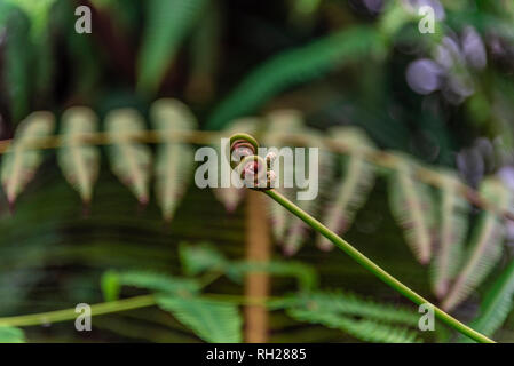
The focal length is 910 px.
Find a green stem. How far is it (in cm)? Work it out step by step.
Pixel: (377, 268)
Edges: (267, 192), (493, 341)
Size in the image = sqrt((493 - 267)^2 + (341 - 192)^2) = 271 px
Physical size ≈ 10.8 cm
Depth = focal length * physical size / size in the image = 910 * 10.8 / 271 = 36.3 cm
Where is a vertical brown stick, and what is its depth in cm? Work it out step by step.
Pixel: (257, 278)
Edges: (255, 191), (257, 342)
Size in the image = sqrt((257 - 255)^2 + (342 - 191)^2) = 151 px
Physical size ≈ 10.1 cm
Depth = focal length * physical size / size in the image = 910 * 10.1 / 151 = 60.9 cm
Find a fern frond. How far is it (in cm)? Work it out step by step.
Pixel: (297, 70)
Edges: (207, 125), (374, 31)
Size in the image = sqrt((374 - 207)^2 + (125 - 31)^2) = 192 px
Physical size ≈ 14.1 cm
Depth = focal length * physical size / size in the image = 910 * 14.1 / 192 = 66.8 cm
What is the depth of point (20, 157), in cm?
52.6
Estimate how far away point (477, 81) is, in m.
0.71
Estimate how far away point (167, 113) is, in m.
0.59
